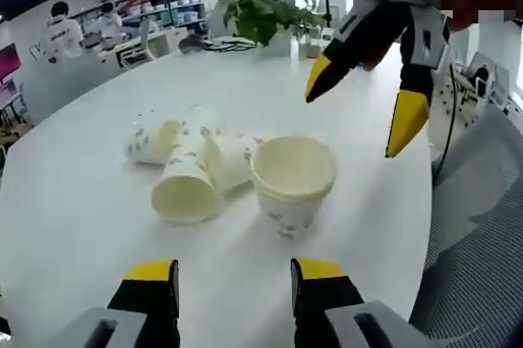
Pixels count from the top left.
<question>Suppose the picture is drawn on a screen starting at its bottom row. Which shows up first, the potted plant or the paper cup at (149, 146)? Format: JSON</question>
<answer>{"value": "the paper cup"}</answer>
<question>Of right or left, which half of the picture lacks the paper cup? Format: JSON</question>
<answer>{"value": "right"}</answer>
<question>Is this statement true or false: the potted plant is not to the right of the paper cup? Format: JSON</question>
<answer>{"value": "false"}</answer>
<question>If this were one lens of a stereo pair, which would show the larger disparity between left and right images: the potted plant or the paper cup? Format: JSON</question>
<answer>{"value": "the paper cup"}</answer>
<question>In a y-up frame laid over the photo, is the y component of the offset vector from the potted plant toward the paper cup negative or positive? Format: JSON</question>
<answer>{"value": "negative"}</answer>
